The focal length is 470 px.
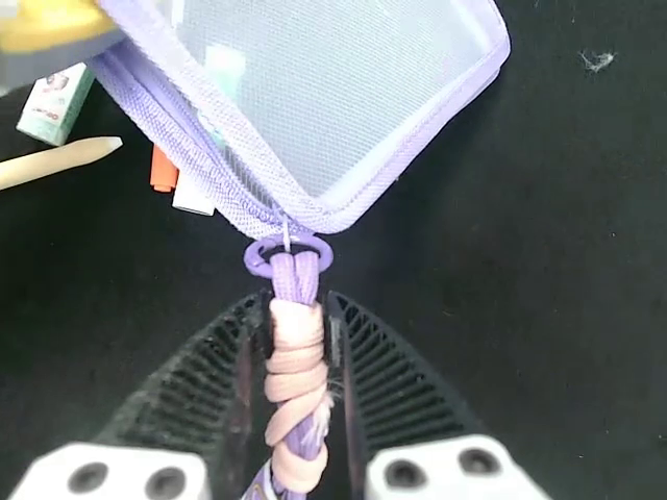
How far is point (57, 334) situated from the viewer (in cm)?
22.9

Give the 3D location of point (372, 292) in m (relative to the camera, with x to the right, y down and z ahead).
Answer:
(0.025, 0.027, 0.262)

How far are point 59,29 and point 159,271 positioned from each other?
0.434 feet

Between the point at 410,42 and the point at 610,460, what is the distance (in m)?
0.28

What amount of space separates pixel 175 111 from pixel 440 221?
0.16 meters

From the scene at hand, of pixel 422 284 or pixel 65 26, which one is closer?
pixel 65 26

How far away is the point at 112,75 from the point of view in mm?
152

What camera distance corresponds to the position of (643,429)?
0.986 ft

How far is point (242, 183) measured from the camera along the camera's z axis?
0.552 feet

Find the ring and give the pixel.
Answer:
(325, 253)

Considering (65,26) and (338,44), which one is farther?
(338,44)

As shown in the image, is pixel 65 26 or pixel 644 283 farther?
pixel 644 283

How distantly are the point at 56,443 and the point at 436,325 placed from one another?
0.20m

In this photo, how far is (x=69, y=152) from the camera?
0.732 ft

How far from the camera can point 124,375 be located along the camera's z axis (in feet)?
0.77

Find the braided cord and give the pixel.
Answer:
(295,354)

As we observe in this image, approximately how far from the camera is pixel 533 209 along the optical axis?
0.28 meters

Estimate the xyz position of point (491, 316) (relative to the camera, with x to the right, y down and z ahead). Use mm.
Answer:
(96, 43, 278)

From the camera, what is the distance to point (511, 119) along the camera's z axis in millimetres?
282
